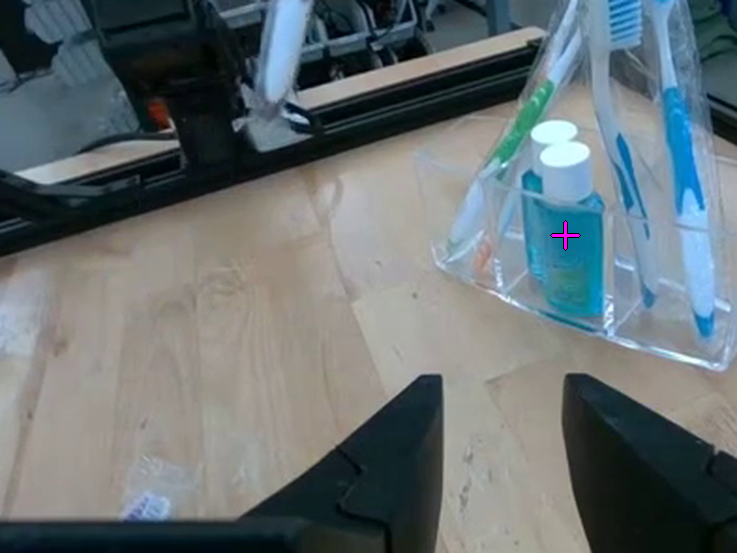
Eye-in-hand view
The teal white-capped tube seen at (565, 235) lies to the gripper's right.
